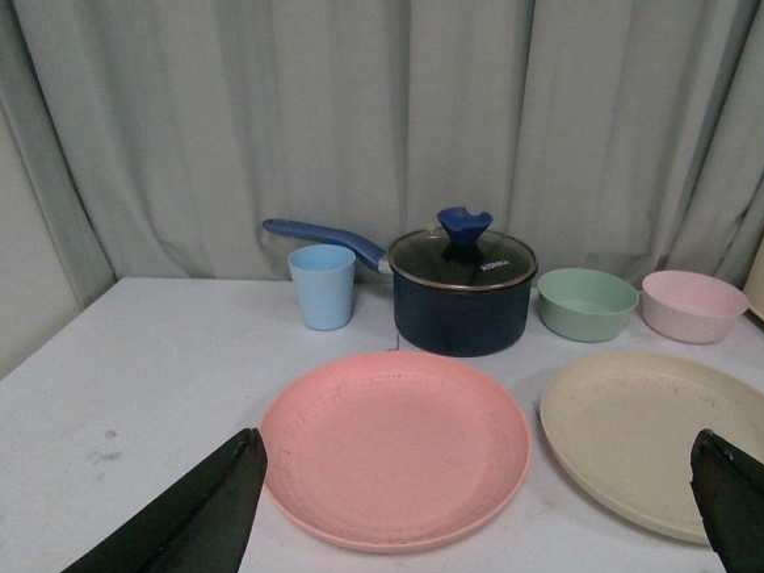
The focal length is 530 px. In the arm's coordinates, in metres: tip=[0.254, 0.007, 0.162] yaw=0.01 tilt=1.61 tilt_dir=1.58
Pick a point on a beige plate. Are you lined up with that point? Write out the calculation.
Beige plate: at (676, 435)
Spot straight below the gripper: below the picture
Error right in the picture ≈ 0.232 m
Error up in the picture ≈ 0.288 m
Picture right, in the arm's axes = (cos(yaw), sin(yaw)) = (cos(0.01), sin(0.01)) = (1.000, 0.010)
Picture up, in the arm's axes = (-sin(yaw), cos(yaw)) = (-0.010, 1.000)
Move = error right * picture right + error up * picture up = 0.232 * (1.000, 0.010) + 0.288 * (-0.010, 1.000) = (0.229, 0.290) m
Target = tip + move = (0.254, 0.007) + (0.229, 0.290) = (0.483, 0.297) m
Length of the move = sqrt(0.229^2 + 0.290^2) = 0.370 m
Lined up (within 0.02 m)? 0.370 >= 0.02, so no
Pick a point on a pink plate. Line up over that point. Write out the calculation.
Pink plate: at (395, 446)
Spot straight below the gripper: below the picture
Error right in the picture ≈ -0.020 m
Error up in the picture ≈ 0.274 m
Picture right, in the arm's axes = (cos(yaw), sin(yaw)) = (cos(0.01), sin(0.01)) = (1.000, 0.010)
Picture up, in the arm's axes = (-sin(yaw), cos(yaw)) = (-0.010, 1.000)
Move = error right * picture right + error up * picture up = -0.020 * (1.000, 0.010) + 0.274 * (-0.010, 1.000) = (-0.023, 0.274) m
Target = tip + move = (0.254, 0.007) + (-0.023, 0.274) = (0.231, 0.281) m
Length of the move = sqrt((-0.023)^2 + 0.274^2) = 0.275 m
Lined up to begin with (within 0.02 m)? 0.275 >= 0.02, so no
